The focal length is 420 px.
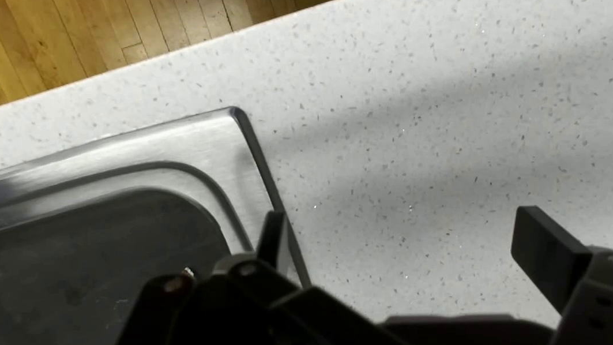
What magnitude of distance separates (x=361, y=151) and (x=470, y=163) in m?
0.074

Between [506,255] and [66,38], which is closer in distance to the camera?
[506,255]

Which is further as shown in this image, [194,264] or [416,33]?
[194,264]

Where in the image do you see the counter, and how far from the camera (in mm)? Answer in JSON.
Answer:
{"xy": [438, 119], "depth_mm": 273}

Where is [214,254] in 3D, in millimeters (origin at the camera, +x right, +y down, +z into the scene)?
(-68, 61, 314)

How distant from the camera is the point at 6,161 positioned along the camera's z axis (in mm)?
294

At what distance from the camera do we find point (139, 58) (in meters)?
1.136

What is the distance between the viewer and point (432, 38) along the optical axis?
0.848 feet

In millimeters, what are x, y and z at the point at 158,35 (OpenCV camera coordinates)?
(-386, -358, 1118)

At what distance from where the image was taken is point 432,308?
31.4 cm

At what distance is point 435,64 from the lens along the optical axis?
263 mm

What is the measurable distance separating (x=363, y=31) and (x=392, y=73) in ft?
0.104

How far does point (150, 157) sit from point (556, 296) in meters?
0.246

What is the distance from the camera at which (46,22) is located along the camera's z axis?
3.675 feet

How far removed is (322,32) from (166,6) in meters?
0.973

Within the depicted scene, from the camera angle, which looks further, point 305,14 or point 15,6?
point 15,6

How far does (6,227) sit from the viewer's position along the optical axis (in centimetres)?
31.1

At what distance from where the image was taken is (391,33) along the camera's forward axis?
25.9cm
